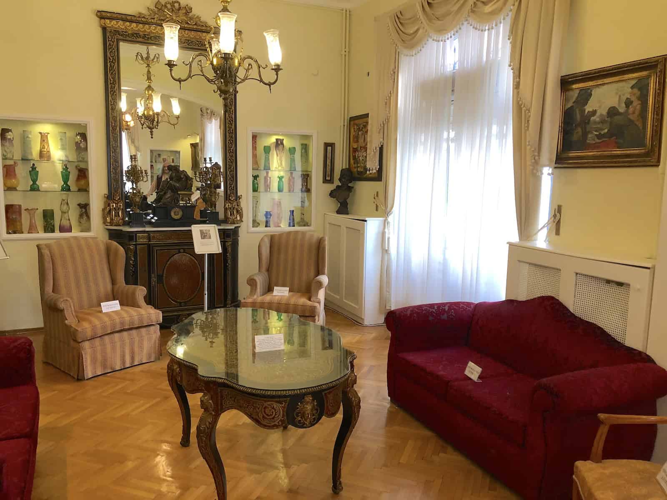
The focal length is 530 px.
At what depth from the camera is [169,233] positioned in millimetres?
5457

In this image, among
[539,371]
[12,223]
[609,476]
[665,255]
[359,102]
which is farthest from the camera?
[359,102]

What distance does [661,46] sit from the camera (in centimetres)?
295

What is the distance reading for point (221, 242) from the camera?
576 cm

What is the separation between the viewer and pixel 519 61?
3.74 meters

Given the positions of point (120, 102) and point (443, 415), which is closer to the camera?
point (443, 415)

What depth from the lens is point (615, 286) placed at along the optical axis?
9.68ft

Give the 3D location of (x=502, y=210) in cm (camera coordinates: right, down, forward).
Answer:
(136, -32, 422)

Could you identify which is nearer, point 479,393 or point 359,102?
point 479,393

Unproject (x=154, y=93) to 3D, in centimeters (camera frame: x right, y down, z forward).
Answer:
(-192, -168, 565)

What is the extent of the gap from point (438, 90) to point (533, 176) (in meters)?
1.59

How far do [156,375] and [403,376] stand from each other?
204 cm

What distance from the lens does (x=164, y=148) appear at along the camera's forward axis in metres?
5.77

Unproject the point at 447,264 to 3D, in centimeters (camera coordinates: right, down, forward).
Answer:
(106, 13, 490)

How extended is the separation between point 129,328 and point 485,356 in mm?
2857

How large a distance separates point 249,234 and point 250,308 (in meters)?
2.53

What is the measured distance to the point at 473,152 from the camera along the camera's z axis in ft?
14.8

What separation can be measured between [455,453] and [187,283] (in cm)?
347

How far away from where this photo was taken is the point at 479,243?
4.42 m

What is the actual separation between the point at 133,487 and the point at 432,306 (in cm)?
221

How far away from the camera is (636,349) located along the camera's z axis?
9.17 feet

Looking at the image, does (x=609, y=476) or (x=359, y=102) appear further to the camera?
(x=359, y=102)

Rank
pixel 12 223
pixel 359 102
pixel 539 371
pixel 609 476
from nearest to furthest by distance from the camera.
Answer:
1. pixel 609 476
2. pixel 539 371
3. pixel 12 223
4. pixel 359 102
